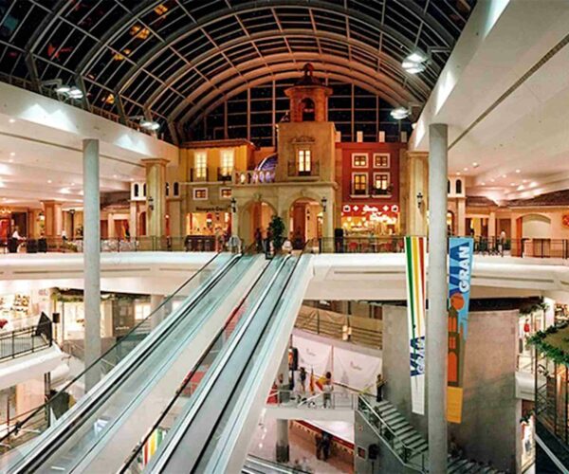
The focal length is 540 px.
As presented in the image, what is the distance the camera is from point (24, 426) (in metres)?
8.38

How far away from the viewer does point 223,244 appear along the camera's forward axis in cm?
2031

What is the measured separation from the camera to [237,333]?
10.1 m

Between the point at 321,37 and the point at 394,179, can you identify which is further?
the point at 394,179

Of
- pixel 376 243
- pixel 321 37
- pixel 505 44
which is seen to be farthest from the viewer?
pixel 321 37

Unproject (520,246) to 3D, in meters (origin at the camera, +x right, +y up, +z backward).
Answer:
(7.43, -0.31, -17.09)

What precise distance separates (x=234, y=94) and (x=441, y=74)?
1794 centimetres

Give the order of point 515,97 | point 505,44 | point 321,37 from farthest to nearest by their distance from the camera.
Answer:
point 321,37 > point 515,97 > point 505,44

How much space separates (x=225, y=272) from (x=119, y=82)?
10.3 metres

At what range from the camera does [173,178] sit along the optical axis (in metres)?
29.0

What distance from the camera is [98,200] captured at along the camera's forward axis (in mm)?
18203

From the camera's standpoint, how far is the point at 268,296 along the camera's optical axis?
1229 centimetres

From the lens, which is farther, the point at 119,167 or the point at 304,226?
the point at 304,226

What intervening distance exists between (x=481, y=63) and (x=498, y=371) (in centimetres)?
1122

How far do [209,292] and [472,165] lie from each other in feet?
50.4

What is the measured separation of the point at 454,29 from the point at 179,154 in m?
17.8

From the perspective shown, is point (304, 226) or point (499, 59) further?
point (304, 226)

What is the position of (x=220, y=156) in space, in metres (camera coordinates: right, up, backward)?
(-3.38, 4.23, -28.64)

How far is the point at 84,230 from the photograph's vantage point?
1784 cm

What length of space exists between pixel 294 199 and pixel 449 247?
11.9 m

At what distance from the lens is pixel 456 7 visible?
476 inches

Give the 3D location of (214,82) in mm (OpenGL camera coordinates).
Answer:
(-3447, 7668, -26828)

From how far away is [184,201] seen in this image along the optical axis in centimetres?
2909
